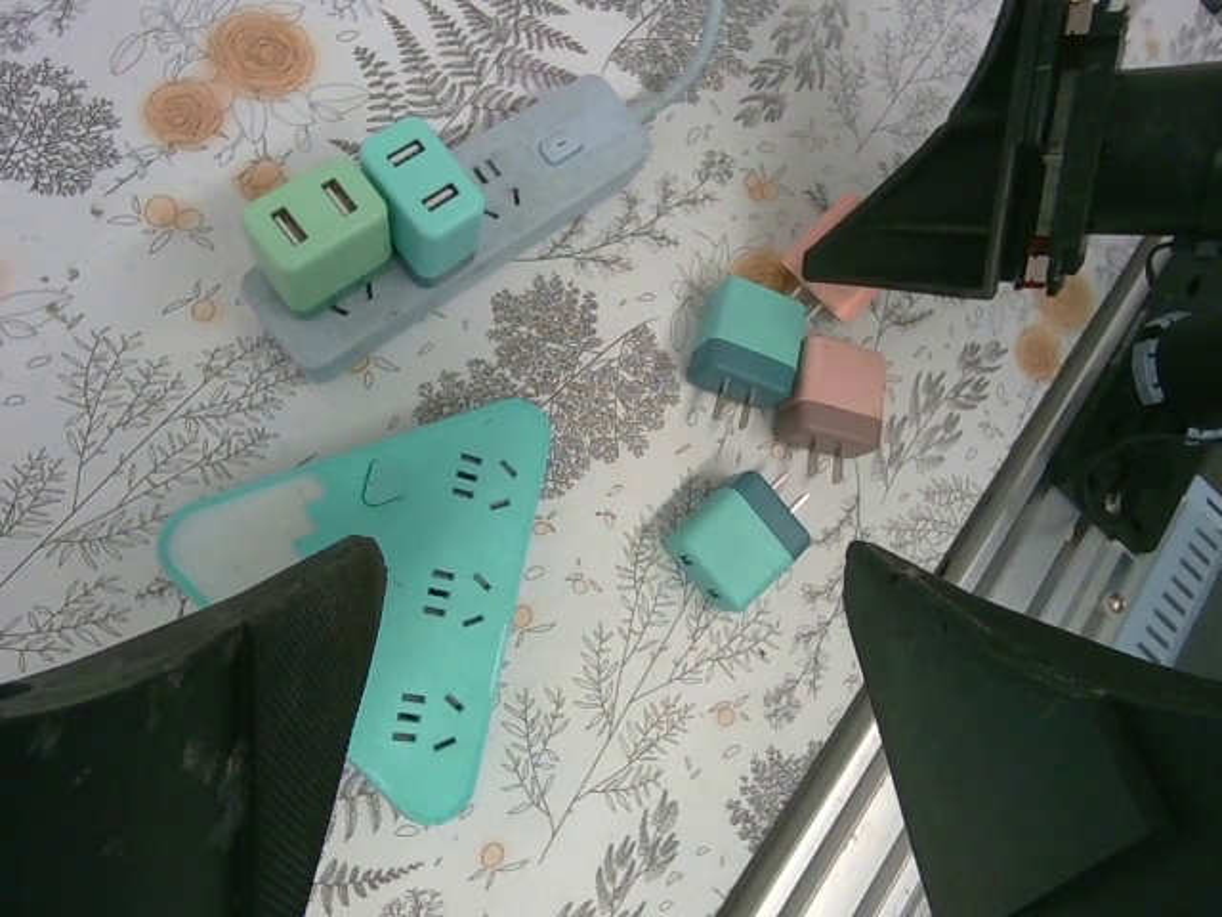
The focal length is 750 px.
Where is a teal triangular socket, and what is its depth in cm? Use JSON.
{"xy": [411, 593], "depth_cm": 25.2}
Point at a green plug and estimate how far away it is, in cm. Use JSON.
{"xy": [316, 230], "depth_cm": 22.7}
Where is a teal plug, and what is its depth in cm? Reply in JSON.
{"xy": [436, 191], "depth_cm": 24.1}
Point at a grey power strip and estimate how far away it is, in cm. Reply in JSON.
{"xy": [554, 163], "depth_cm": 30.1}
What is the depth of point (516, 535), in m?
0.272
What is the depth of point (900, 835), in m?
0.328
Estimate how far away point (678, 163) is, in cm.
35.1
